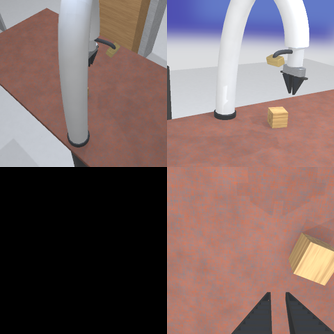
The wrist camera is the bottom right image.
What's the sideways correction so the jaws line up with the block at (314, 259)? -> Right by 6.3 cm
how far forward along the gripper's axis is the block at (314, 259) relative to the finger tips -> 8.6 cm
